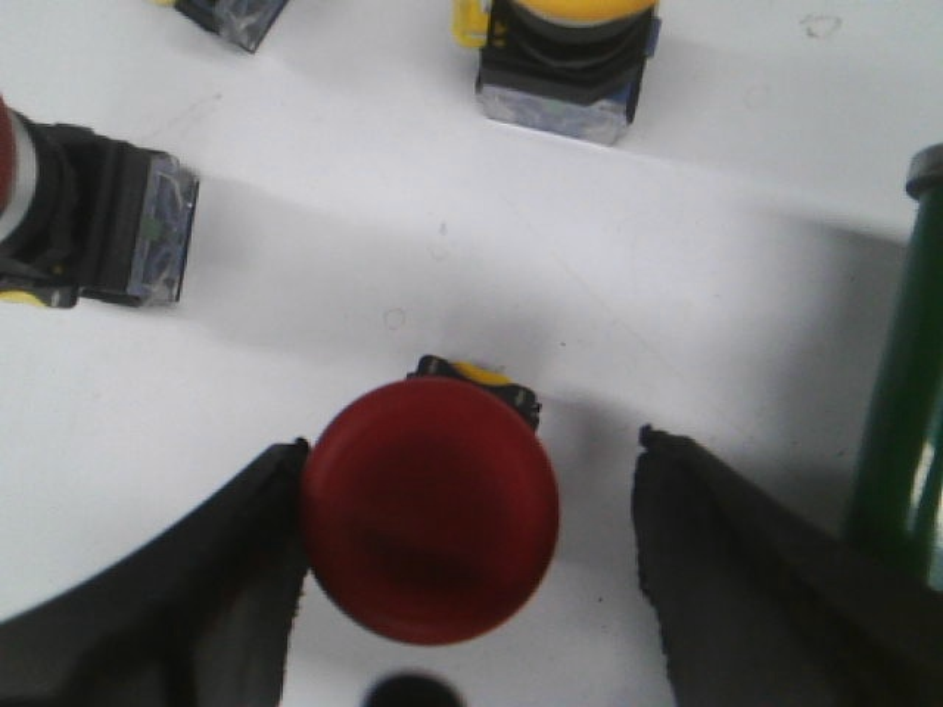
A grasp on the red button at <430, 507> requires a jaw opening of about 0.037 meters.
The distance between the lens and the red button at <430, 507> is 0.104 meters.
